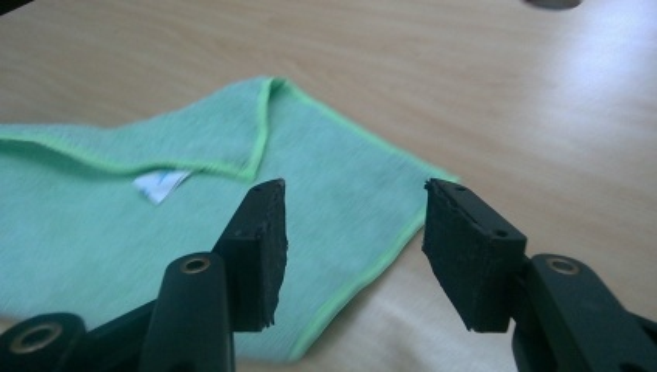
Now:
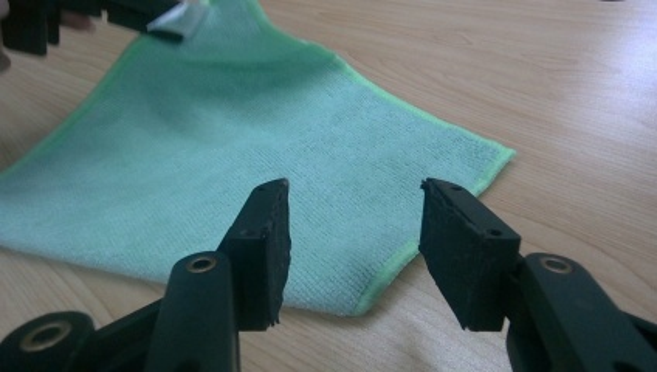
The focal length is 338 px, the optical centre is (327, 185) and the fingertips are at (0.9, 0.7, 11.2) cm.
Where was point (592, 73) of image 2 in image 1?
[531, 88]
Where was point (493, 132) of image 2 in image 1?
[435, 155]
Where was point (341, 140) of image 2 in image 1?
[285, 166]
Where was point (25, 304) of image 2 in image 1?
out of view
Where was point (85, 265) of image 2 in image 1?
[3, 318]
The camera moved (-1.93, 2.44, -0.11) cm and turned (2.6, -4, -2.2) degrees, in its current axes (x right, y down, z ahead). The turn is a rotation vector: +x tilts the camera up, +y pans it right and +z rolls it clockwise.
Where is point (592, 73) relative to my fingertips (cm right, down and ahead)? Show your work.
Same point in image 1: (531, 88)
Lens distortion: small
Corrected for the turn = (531, 88) rotated by (-2.6, 4, 2.2) degrees = (565, 109)
Disparity in y = 109 - 73 = 36 px
Pixels from centre = 109 - 185 = -76 px
Depth = (focal length * move down - pixels from centre * move ahead) / disparity = (338 * 2.44 - (-76) * (-0.11)) / 36 = (824.72 - 8.36) / 36 = 816.36 / 36 = 22.7 cm
Right of the camera ≈ 18.0 cm
Down from the camera ≈ -7.6 cm
Offset = (right, down, depth) - fingertips = (18.0, -7.6, 22.7) - (0.9, 0.7, 11.2) = (17.1, -8.3, 11.5) cm
Would closing now pinch that exact spot? no
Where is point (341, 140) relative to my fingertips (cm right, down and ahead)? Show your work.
Same point in image 1: (285, 166)
Lens distortion: small
Corrected for the turn = (285, 166) rotated by (-2.6, 4, 2.2) degrees = (309, 180)
Disparity in y = 180 - 140 = 40 px
Pixels from centre = 180 - 185 = -5 px
Depth = (focal length * move down - pixels from centre * move ahead) / disparity = (338 * 2.44 - (-5) * (-0.11)) / 40 = (824.72 - 0.55) / 40 = 824.17 / 40 = 20.6 cm
Right of the camera = (x - centre x) * depth / focal length = (341 - 327) * 20.6 / 338 = 0.9 cm
Down from the camera = (y - centre y) * depth / focal length = (140 - 185) * 20.6 / 338 = -2.7 cm
Offset = (right, down, depth) - fingertips = (0.9, -2.7, 20.6) - (0.9, 0.7, 11.2) = (0.0, -3.4, 9.4) cm
Would closing now pinch that exact spot? no
